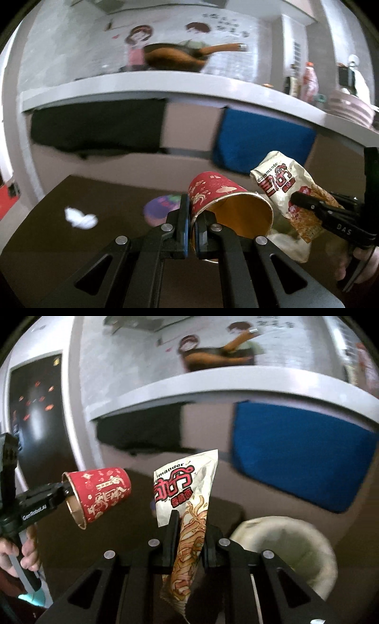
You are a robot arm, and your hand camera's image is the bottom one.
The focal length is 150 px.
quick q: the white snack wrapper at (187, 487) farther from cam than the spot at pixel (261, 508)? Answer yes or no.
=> No
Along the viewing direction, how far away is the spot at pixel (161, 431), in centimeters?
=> Its depth is about 43.9 cm.
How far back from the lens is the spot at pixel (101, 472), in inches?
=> Maybe 6.2 in.
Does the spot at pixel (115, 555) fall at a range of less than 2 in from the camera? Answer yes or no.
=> No
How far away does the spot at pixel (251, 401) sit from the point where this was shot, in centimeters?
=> About 26.6 cm from the camera.
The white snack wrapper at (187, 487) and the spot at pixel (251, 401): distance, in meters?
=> Somewhere around 0.260 m.
